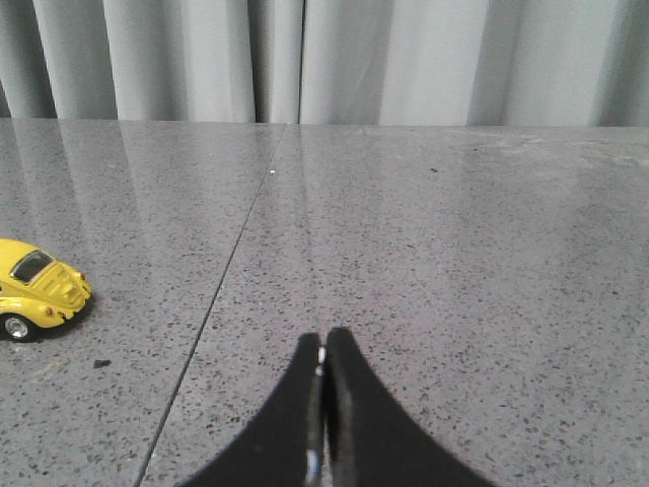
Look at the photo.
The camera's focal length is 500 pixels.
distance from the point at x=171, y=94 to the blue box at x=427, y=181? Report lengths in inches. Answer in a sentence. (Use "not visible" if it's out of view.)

not visible

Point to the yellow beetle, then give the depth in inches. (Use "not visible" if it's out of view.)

x=39, y=287, 10.0 in

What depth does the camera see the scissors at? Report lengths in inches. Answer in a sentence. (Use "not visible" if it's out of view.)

not visible

